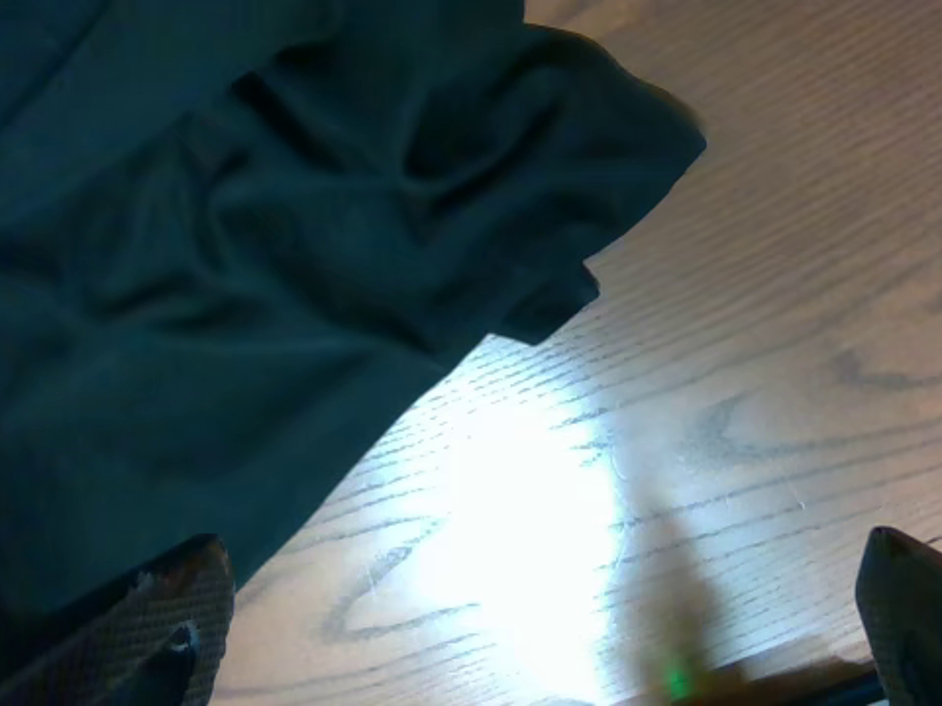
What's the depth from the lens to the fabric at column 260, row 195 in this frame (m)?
0.274 metres
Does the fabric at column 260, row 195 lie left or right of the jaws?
Left
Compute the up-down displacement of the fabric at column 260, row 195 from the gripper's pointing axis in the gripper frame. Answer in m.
Up by 0.018 metres
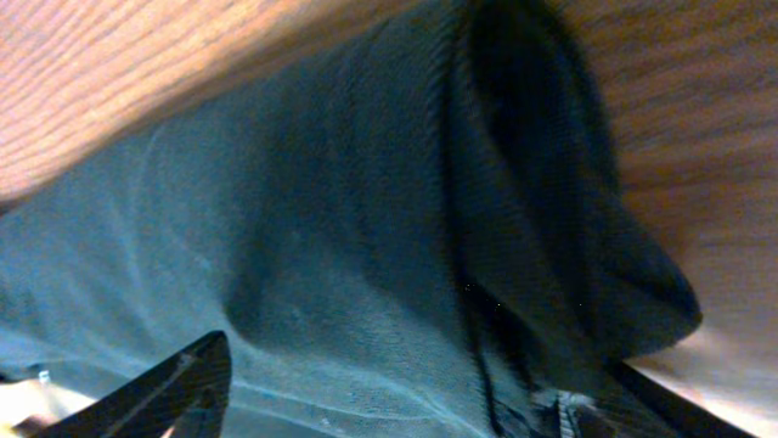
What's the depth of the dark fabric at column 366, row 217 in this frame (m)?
0.080 metres
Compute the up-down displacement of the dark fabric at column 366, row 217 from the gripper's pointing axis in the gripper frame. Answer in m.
Up by 0.038 metres
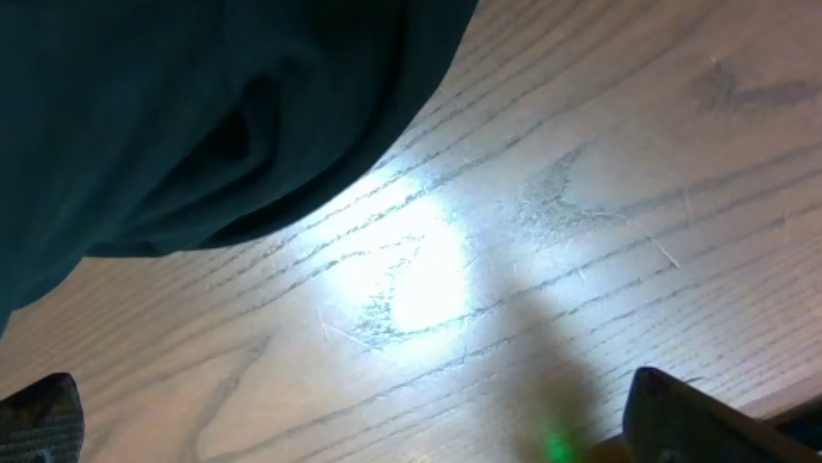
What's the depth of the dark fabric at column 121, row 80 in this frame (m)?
0.198 metres
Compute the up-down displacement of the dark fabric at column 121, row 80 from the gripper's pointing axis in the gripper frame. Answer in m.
Up by 0.032 metres
